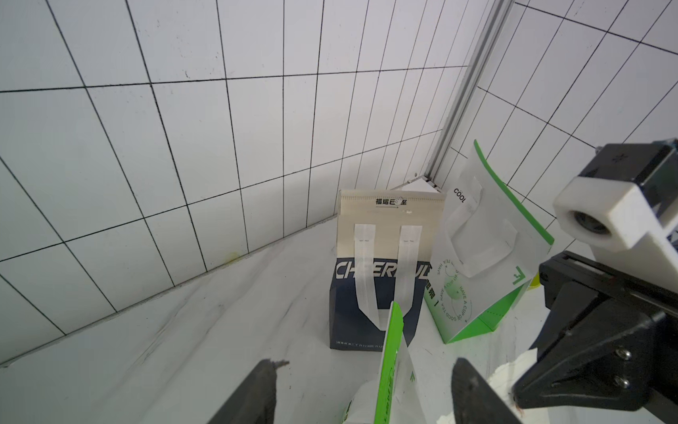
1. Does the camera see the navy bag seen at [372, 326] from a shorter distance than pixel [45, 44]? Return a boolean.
false
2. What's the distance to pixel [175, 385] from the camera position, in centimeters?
35.8 cm
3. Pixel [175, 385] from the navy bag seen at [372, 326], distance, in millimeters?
267 mm
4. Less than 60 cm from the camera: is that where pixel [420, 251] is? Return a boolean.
true
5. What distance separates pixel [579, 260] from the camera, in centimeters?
18.8 cm
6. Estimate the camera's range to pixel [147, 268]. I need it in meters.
0.420 m
